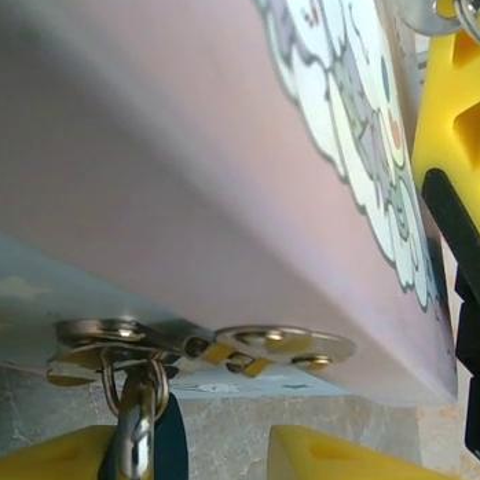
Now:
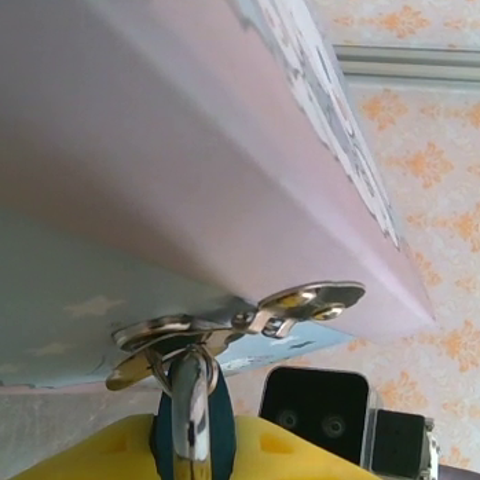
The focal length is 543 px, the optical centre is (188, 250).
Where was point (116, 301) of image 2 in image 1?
moved
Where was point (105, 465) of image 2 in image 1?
on the gripper
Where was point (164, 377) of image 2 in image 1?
on the gripper
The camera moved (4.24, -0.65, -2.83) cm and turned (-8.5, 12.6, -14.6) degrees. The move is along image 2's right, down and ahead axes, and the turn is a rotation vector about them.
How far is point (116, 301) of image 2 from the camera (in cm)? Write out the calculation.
Same point in image 1: it moved, so can't triangulate
Depth by eye ≈ 6.4 cm
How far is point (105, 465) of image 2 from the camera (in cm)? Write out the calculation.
Same point in image 1: it moves with the camera, so can't triangulate
Depth by eye ≈ 7.4 cm
